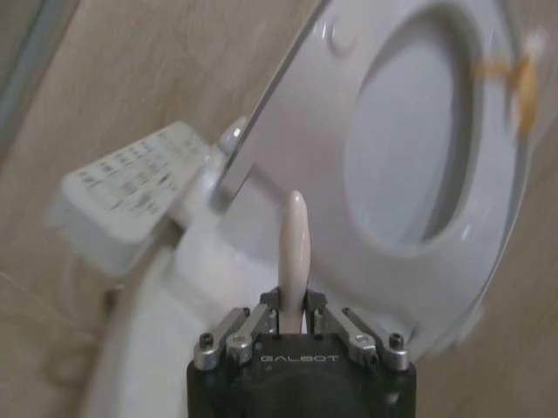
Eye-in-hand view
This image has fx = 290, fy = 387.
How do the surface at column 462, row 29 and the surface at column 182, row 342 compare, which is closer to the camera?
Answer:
The surface at column 182, row 342
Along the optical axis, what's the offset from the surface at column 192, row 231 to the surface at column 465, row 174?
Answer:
6.3 centimetres
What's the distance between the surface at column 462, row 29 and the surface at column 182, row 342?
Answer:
52.6 centimetres
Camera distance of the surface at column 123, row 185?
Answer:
25.1 centimetres
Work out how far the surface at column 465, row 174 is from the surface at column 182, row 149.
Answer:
41.9 centimetres
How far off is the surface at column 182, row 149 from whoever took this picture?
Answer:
39.0 centimetres
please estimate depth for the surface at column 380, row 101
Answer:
43.5 centimetres
